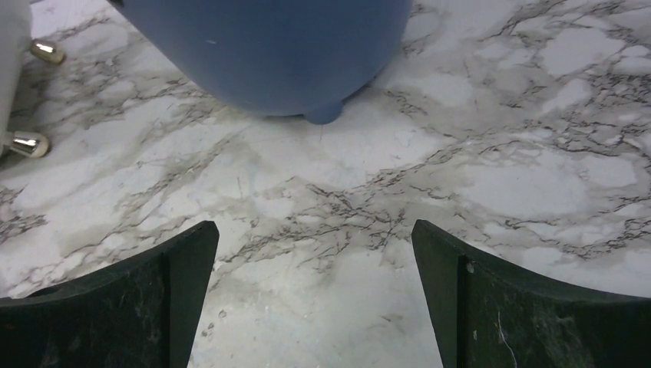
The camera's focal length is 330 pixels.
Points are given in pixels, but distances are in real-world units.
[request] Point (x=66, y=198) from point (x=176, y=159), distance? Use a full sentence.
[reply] The estimated distance from point (x=176, y=159) to point (x=66, y=198) is 11.9 cm.
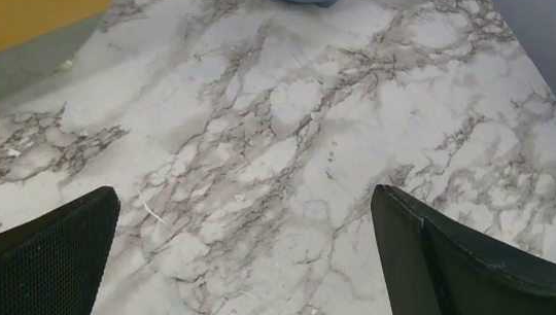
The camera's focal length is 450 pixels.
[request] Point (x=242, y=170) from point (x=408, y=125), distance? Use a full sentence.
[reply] The estimated distance from point (x=408, y=125) to point (x=242, y=170) is 21.4 cm.
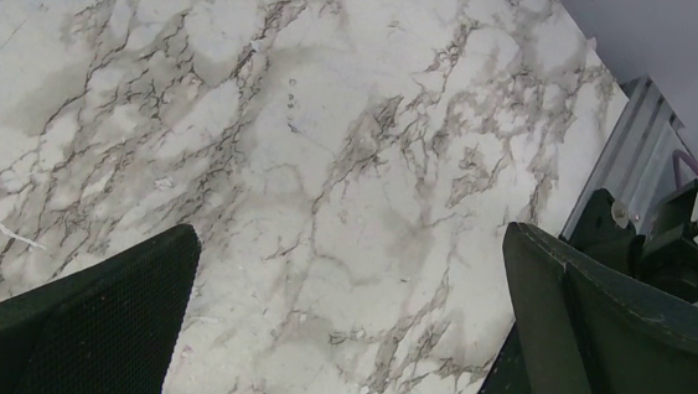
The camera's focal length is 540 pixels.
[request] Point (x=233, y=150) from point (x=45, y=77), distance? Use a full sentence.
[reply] The estimated distance from point (x=45, y=77) to point (x=233, y=150) is 11.6 cm.
